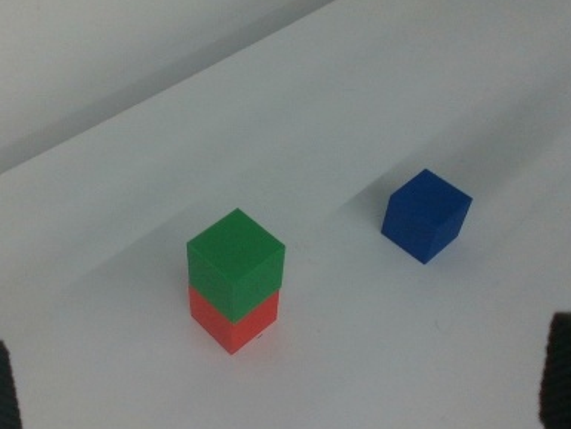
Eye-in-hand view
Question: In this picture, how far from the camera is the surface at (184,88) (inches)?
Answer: 28.7 in.

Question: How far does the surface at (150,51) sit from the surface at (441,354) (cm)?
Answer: 44.4 cm.

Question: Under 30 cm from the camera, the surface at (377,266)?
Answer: No.

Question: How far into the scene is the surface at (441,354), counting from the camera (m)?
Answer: 0.522 m.

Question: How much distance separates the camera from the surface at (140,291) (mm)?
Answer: 541 mm.

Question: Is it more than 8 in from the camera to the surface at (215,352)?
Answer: Yes.

